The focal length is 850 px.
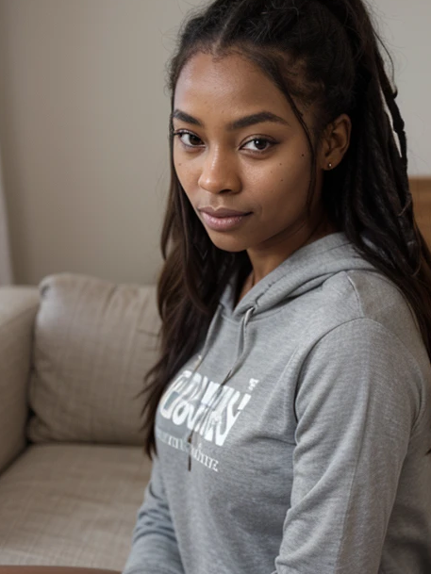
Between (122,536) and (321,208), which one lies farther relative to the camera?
(122,536)

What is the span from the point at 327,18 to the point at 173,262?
476 millimetres

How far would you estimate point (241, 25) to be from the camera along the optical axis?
0.94 metres

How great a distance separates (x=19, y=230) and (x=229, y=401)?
1710 mm

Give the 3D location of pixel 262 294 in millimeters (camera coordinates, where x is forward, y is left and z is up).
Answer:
(1059, -59, -9)

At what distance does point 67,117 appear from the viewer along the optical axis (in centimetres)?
247

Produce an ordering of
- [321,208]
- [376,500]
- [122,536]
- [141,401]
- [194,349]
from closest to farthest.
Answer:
[376,500]
[321,208]
[194,349]
[122,536]
[141,401]

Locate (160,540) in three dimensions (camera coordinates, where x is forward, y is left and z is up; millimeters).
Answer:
(1210, 77, -358)

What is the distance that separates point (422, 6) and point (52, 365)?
132 centimetres

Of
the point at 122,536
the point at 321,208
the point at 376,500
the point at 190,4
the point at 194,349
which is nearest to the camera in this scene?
the point at 376,500

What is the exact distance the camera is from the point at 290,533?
88 cm

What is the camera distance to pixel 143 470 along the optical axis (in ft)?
5.98

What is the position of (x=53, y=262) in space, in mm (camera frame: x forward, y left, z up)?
(2603, 493, 75)

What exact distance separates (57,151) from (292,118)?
5.53 ft

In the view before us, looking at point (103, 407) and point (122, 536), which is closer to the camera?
point (122, 536)

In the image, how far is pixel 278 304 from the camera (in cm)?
104

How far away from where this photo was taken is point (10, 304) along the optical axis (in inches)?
77.1

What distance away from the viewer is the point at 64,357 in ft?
6.28

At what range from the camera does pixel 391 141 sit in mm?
1006

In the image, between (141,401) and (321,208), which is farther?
(141,401)

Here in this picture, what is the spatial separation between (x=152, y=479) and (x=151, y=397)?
0.12m

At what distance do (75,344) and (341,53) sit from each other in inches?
44.8

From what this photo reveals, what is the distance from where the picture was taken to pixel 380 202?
0.99 metres
